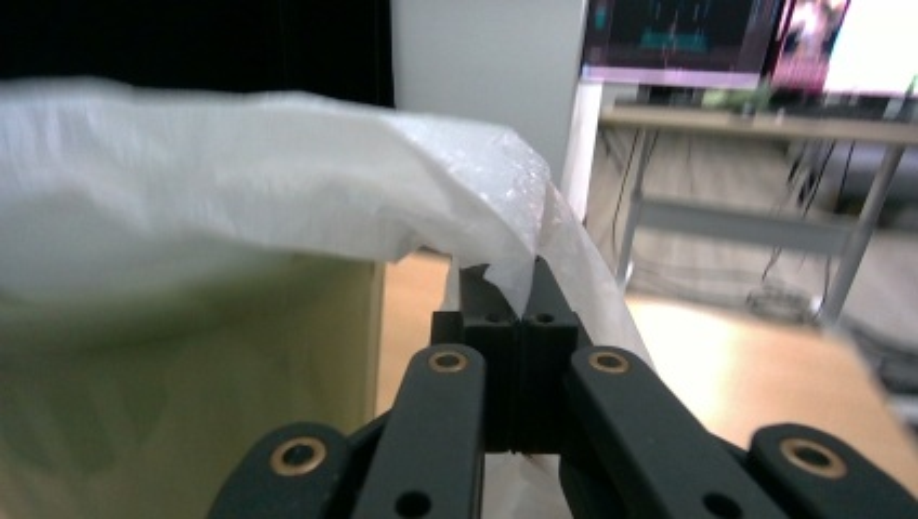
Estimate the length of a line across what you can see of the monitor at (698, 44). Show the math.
Real span ≈ 58.0 cm
Opposite edges: (585, 44), (769, 44)
Apparent span = 769 - 585 = 184 px
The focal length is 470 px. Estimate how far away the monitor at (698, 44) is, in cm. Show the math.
Distance = focal length · real span / apparent span = 470 · 58.0 / 184 = 148.2 cm
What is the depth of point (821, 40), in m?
1.435
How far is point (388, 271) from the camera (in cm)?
60.3
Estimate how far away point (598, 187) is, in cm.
333.4
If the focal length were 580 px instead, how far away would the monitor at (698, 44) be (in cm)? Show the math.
Distance = focal length · real span / apparent span = 580 · 58.0 / 184 = 182.8 cm
